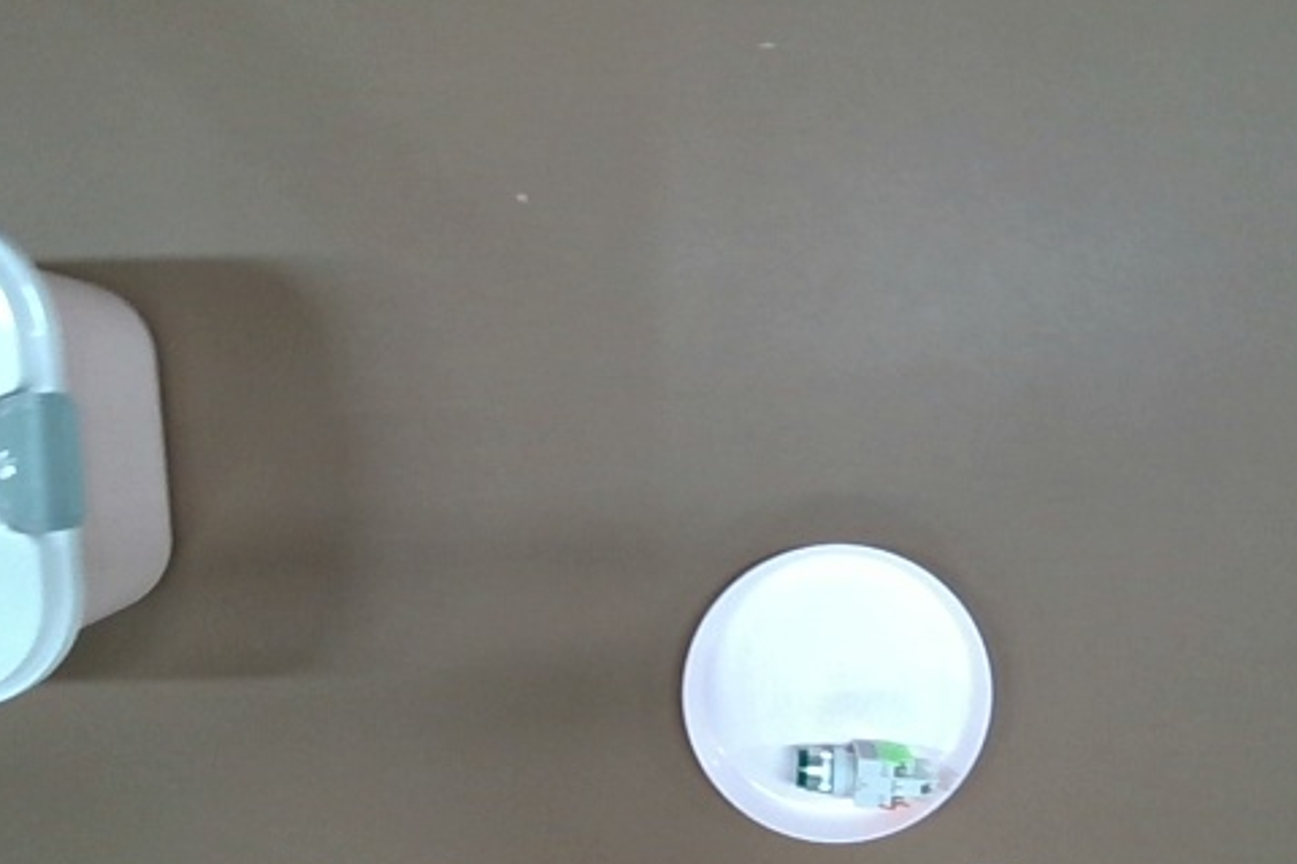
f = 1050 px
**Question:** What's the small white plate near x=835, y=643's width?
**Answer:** 18.3 centimeters

